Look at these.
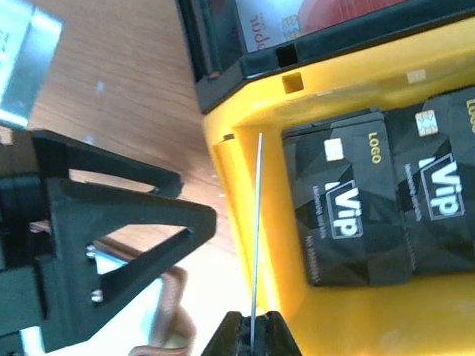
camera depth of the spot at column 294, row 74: 5.4 in
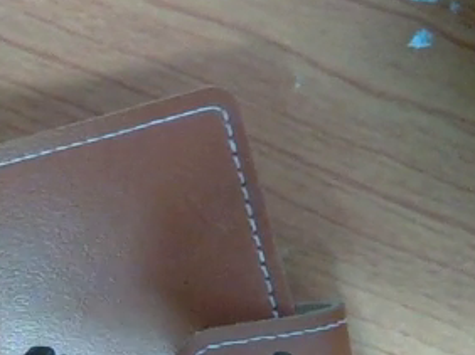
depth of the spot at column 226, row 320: 4.8 in
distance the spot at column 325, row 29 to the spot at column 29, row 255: 3.0 in
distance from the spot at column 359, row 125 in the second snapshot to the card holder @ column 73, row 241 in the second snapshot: 2.5 in
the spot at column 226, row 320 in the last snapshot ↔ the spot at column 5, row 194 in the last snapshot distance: 1.9 in
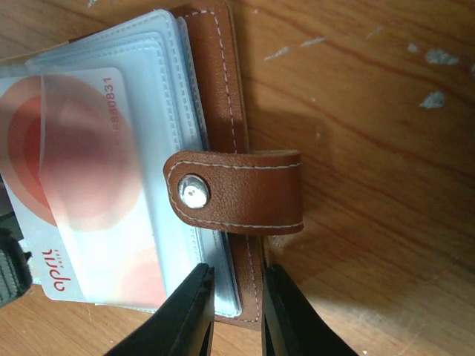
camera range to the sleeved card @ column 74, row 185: 3.7 in
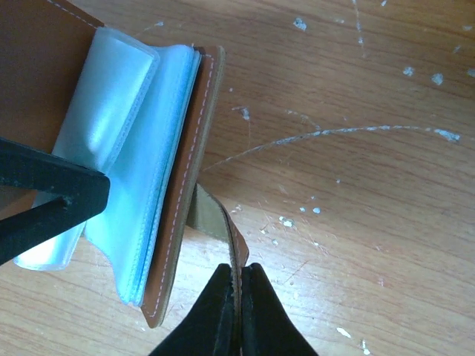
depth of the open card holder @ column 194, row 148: 3.6 in
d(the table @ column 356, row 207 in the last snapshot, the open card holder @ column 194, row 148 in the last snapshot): 3.4 in
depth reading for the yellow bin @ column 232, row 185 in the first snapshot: 7.5 in
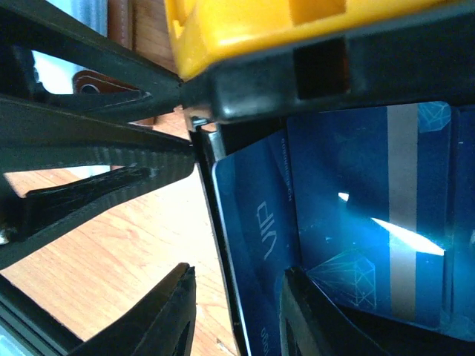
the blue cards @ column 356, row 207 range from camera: 4.3 in
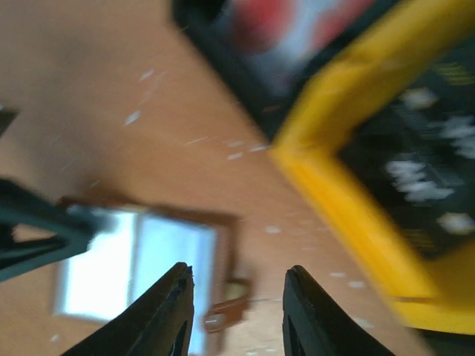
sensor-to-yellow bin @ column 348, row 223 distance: 6.1 in
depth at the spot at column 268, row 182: 8.2 in
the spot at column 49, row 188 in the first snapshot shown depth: 5.4 in
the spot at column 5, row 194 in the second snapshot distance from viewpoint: 4.9 in
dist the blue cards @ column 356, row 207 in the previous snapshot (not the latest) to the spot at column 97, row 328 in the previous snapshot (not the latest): 9.6 in
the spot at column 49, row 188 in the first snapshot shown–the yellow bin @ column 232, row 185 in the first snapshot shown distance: 3.2 in
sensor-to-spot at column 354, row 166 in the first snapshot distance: 7.7 in
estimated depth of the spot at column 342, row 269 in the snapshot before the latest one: 4.7 in
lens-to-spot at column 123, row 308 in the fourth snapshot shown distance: 6.4 in
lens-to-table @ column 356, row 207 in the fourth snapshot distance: 5.4 in
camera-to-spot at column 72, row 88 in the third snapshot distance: 3.3 in
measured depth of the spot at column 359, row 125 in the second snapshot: 5.5 in
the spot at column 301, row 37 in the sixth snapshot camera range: 7.7 in
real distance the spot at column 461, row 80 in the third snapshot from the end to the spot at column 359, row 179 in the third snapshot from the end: 2.3 in
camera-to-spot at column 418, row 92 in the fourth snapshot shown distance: 5.0 in
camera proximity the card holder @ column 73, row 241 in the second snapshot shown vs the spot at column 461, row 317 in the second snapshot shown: the card holder @ column 73, row 241 in the second snapshot shown
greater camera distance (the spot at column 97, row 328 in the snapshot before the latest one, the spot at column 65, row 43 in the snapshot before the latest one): the spot at column 97, row 328 in the snapshot before the latest one
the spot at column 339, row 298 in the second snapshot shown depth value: 5.6 in
